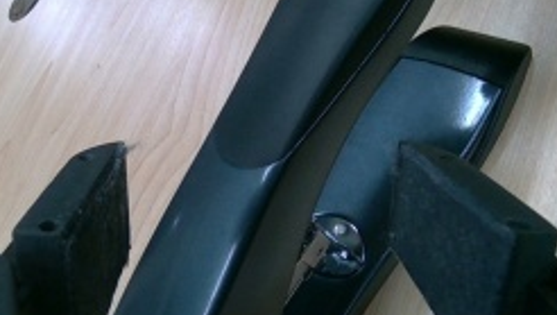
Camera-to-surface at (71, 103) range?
around 33.9cm
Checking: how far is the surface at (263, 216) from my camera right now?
around 12.5cm
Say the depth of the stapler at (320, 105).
around 12.6cm
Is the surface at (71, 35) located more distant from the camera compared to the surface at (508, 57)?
yes
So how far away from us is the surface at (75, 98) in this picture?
around 33.8cm
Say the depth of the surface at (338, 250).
around 19.4cm
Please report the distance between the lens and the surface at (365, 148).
around 20.7cm
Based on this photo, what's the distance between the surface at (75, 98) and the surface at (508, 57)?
around 27.1cm
